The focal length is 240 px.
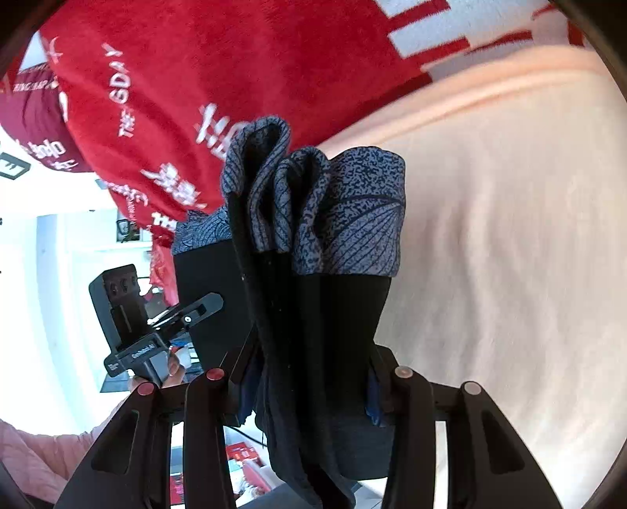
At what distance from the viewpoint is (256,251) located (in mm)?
78

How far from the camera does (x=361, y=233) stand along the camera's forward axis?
8.5cm

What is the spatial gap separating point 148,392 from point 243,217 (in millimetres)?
70

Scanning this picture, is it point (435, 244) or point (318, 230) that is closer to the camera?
point (318, 230)

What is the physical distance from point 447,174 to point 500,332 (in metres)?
0.123

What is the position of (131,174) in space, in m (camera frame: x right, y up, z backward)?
(-0.506, 0.259, -0.520)

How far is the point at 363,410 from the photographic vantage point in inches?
3.29

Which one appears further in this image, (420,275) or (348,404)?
(420,275)

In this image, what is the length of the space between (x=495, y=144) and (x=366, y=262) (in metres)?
0.145

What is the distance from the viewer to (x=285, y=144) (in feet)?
0.264

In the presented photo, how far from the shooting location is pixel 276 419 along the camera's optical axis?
0.256 feet

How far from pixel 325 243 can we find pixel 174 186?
2.007 feet

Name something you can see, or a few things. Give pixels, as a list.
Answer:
- pink sleeve [35,458]

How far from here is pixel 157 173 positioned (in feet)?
1.647

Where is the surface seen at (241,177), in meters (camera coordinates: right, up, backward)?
(-0.022, 0.030, -0.076)

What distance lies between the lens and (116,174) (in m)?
0.515

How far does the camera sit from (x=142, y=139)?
362 mm

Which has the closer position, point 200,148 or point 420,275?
point 420,275
